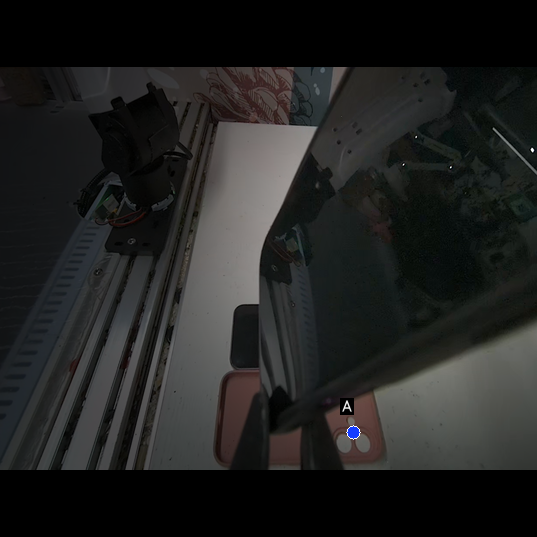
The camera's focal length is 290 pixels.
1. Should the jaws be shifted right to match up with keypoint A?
yep
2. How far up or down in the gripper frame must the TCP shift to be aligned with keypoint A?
18.5 centimeters down
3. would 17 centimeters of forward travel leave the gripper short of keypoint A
nope
